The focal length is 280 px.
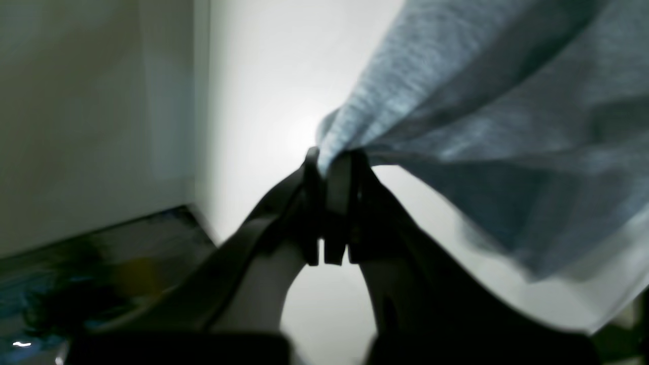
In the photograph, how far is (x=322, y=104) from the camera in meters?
0.396

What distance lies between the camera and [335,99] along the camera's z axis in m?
0.379
